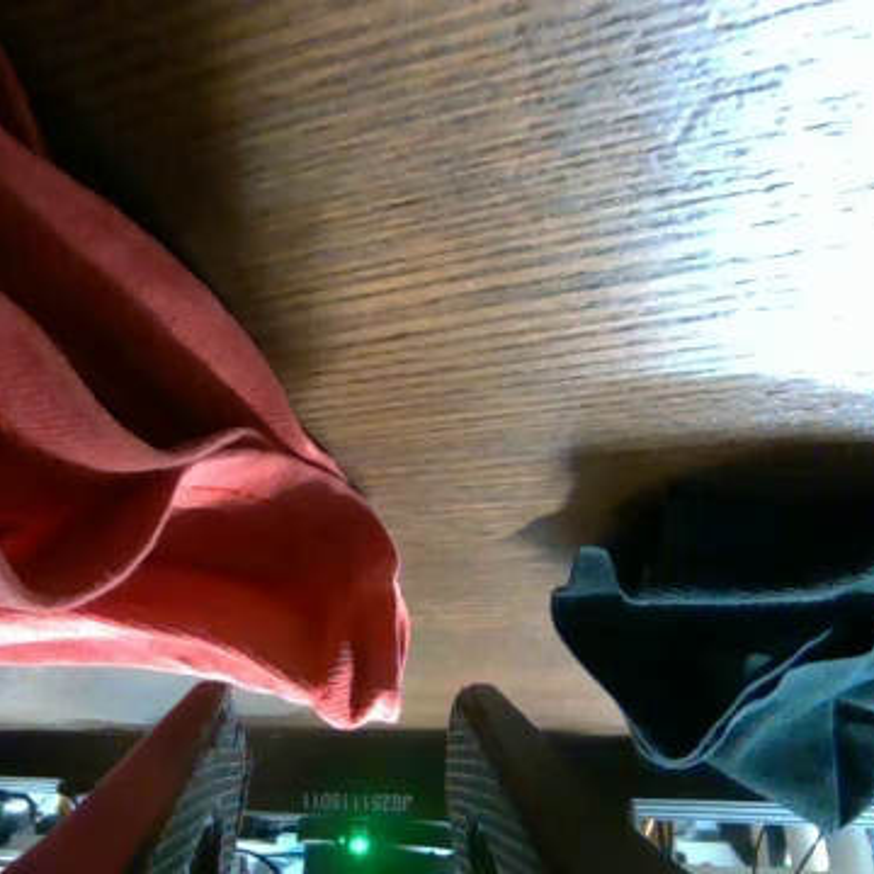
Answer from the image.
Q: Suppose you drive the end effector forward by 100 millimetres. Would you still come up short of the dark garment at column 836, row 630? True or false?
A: false
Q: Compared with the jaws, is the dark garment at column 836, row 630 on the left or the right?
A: It's right for the dark garment at column 836, row 630.
